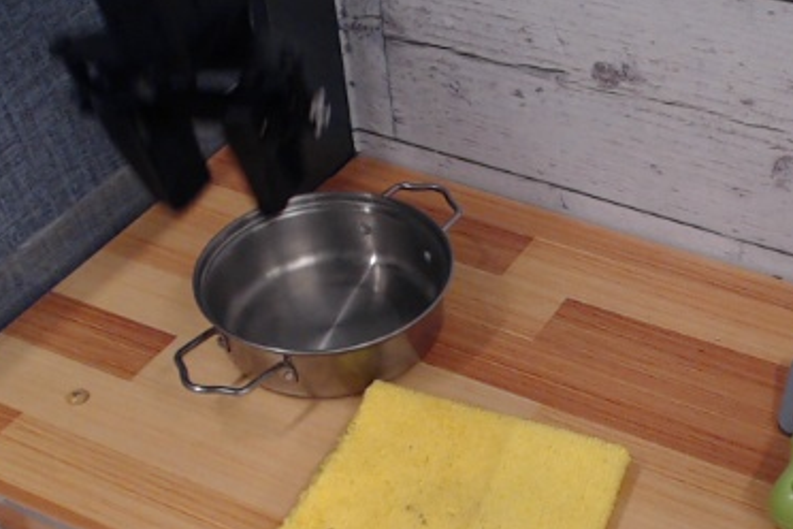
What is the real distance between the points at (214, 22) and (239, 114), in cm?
3.4
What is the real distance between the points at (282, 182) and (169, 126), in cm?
4.9
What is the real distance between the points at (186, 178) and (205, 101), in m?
0.049
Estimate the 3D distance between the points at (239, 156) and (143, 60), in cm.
4.4
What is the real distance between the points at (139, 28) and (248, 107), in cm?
4.2
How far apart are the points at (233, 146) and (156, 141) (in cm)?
4.4
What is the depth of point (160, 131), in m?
0.484
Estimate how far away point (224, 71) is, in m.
0.440
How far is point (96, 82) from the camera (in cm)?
48.1
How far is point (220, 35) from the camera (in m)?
0.454
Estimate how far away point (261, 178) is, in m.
0.466
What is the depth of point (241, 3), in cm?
46.3
